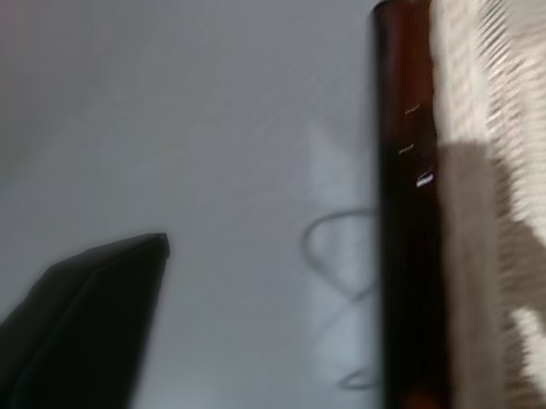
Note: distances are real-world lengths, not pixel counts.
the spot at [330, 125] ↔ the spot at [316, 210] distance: 4.1 in.
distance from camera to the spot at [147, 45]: 28.2 in.
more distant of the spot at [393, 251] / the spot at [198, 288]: The spot at [198, 288].
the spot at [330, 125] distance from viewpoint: 24.2 in.
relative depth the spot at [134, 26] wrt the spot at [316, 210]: 4.6 in.
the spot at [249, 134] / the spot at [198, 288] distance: 8.0 in.
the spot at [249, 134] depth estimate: 25.3 in.
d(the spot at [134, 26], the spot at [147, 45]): 1.6 in.
